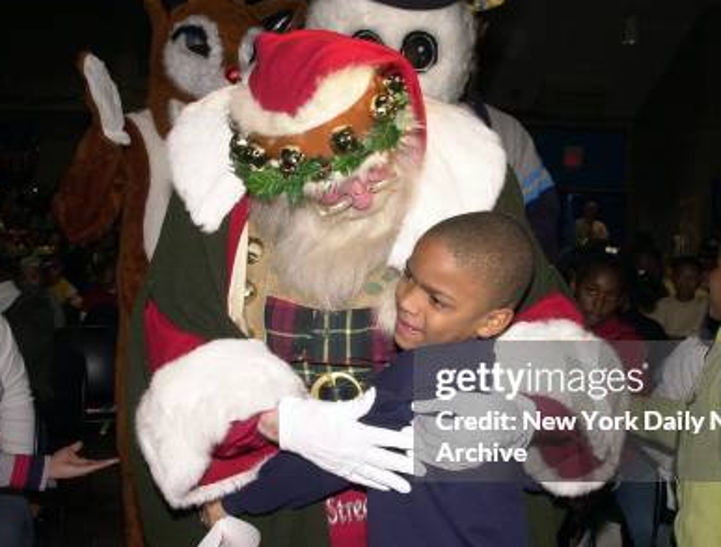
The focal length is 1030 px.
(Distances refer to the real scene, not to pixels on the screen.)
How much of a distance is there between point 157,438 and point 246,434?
0.17 meters

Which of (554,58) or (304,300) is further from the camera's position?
(554,58)

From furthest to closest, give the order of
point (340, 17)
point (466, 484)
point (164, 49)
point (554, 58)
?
point (554, 58) > point (164, 49) > point (340, 17) > point (466, 484)

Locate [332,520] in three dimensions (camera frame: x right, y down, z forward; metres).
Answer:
(-0.05, 0.48, 2.01)

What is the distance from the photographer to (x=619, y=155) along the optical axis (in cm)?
1339

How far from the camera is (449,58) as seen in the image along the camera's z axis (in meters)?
2.34

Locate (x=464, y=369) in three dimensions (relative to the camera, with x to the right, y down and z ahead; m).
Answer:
(0.16, 0.15, 1.63)

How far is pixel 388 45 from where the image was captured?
229 cm

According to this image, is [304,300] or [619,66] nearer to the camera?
[304,300]

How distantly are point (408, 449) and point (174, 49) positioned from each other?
2.11 m

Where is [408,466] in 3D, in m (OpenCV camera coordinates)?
(0.08, 0.30, 1.63)

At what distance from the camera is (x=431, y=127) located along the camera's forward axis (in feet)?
6.67

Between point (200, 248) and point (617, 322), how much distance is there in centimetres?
243

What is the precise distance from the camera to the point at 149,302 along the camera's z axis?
2000 mm

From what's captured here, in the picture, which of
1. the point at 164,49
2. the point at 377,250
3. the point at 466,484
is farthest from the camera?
the point at 164,49

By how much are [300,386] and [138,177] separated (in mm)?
1594

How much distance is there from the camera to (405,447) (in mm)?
1641

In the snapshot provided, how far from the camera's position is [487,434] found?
1.61 m

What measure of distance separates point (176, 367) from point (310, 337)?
0.94 ft

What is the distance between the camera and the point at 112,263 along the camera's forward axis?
646 centimetres

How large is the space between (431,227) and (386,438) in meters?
0.39

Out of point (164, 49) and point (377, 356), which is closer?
point (377, 356)

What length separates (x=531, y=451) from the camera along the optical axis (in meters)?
1.83
